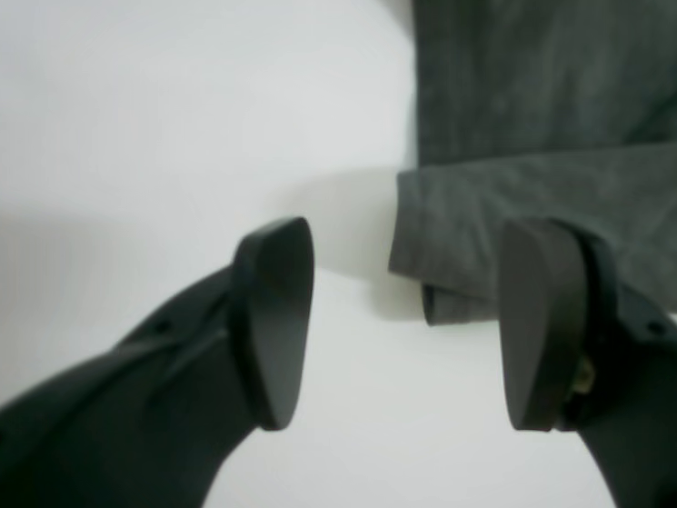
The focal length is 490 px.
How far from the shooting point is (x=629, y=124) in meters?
0.19

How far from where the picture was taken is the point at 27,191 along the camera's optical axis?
227mm

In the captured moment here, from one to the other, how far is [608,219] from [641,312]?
12.5 cm

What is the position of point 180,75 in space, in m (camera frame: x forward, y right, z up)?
(0.213, -0.061, 0.070)

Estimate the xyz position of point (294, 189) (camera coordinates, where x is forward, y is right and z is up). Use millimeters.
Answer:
(210, -17, 26)

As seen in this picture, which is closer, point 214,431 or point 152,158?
point 214,431

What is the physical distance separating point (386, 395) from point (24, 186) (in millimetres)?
173

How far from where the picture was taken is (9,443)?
0.06 meters

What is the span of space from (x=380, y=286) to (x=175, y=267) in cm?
8.6

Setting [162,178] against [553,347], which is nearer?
[553,347]

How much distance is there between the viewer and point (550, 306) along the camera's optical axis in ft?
0.25

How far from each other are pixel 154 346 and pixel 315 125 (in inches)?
5.75

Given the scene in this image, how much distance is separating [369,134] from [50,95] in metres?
0.13

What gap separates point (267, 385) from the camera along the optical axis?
0.309 feet

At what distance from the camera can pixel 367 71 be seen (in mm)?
202

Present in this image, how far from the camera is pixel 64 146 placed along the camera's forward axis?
222 millimetres

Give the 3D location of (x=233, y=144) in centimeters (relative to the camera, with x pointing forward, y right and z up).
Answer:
(21.2, -4.1, 4.4)

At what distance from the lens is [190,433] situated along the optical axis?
0.08 m

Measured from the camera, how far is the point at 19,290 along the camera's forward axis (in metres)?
0.23

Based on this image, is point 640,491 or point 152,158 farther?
point 152,158

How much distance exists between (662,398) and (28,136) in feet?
0.80
